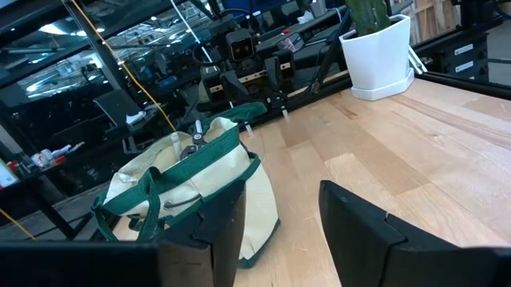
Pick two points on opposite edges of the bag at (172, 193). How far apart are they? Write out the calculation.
Real span ≈ 20.6 cm
Edges: (93, 203), (269, 182)
Span in pixels = √((269 - 93)² + (203 - 182)²) = 177 px
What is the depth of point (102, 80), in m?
3.387
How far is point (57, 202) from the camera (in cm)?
367.8
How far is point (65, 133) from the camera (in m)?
2.178
